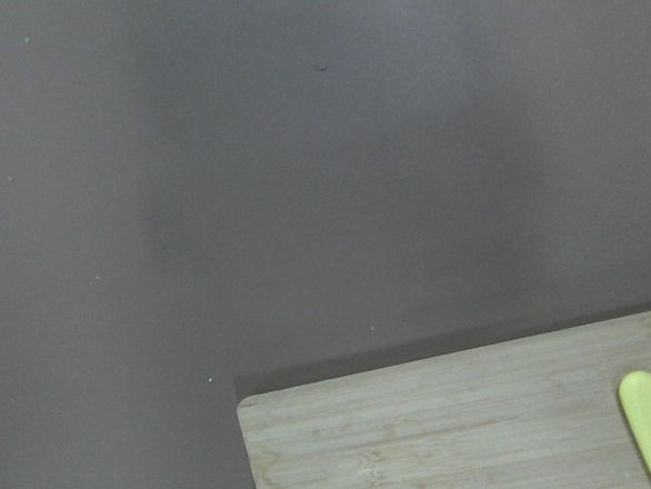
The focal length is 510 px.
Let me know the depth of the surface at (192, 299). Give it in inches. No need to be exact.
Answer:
About 13 in from the camera.
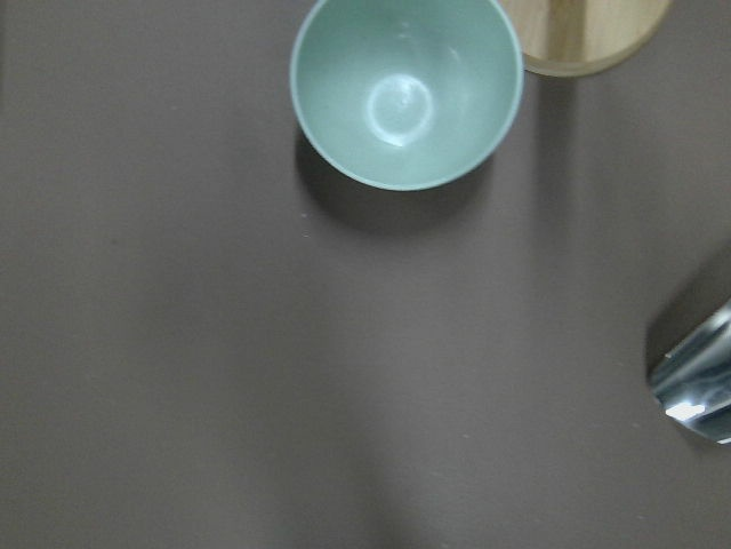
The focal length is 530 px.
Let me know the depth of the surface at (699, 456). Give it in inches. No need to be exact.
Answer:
About 14 in from the camera.
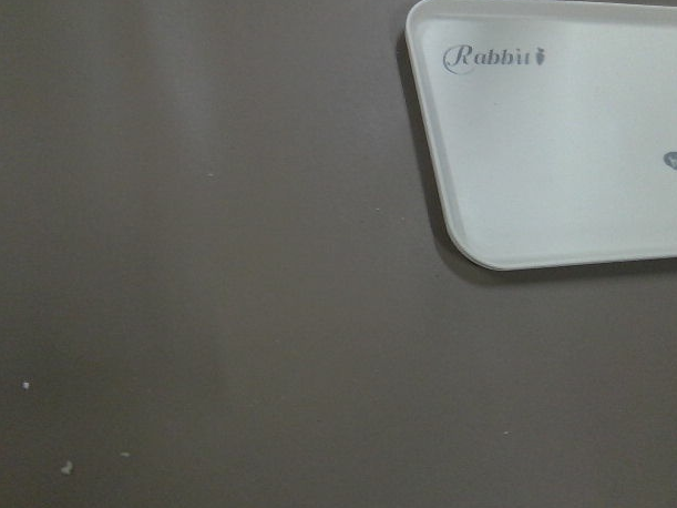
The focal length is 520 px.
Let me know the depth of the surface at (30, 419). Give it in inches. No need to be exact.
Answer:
About 10 in from the camera.
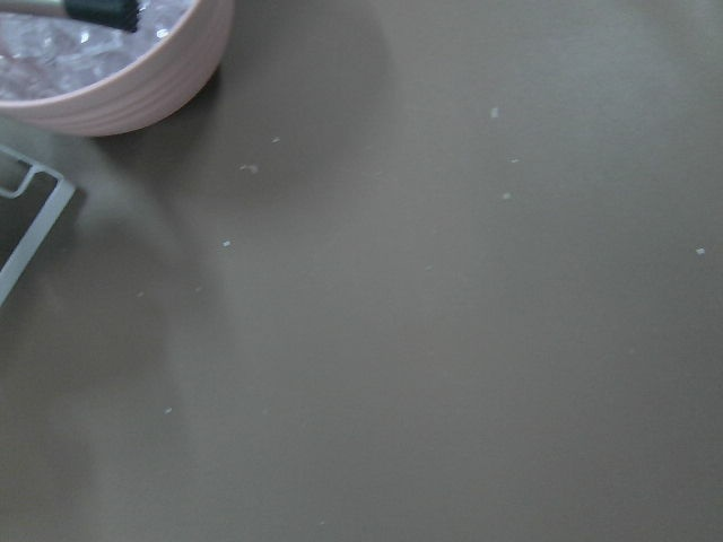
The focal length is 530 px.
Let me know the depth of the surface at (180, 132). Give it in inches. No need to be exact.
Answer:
About 15 in from the camera.
